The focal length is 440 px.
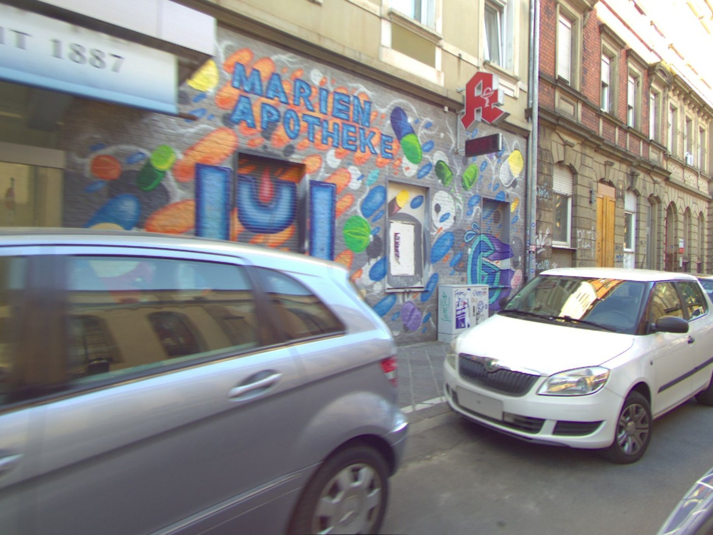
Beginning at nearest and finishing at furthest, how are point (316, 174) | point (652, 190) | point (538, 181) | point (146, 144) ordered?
point (146, 144) → point (316, 174) → point (538, 181) → point (652, 190)

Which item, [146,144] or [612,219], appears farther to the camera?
[612,219]

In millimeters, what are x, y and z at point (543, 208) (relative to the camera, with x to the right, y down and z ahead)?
(4291, -1306, 10128)

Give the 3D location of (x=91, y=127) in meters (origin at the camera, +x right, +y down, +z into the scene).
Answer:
(-2.68, -1.36, 4.46)

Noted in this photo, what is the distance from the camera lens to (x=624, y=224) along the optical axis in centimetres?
1360

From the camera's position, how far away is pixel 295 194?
20.4 feet

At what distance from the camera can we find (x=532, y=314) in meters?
4.35

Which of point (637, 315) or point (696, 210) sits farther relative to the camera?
point (696, 210)

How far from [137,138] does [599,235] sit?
39.2 feet

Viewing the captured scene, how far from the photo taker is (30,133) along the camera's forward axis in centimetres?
468

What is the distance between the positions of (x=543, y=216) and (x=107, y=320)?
9.50m

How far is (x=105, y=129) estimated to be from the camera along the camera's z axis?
4548mm

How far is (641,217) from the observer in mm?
14664

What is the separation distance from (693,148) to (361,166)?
739 inches

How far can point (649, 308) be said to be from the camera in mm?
3905

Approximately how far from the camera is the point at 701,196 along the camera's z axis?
19.0m

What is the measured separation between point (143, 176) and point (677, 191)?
19070 millimetres

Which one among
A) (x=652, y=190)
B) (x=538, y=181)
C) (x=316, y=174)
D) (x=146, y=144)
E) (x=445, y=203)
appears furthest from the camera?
(x=652, y=190)

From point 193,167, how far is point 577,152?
9778 mm

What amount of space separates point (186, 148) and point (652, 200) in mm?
16650

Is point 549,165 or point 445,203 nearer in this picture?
point 445,203

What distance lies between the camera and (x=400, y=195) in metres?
7.47

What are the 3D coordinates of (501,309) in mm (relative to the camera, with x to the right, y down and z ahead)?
(1590, 438, 4843)
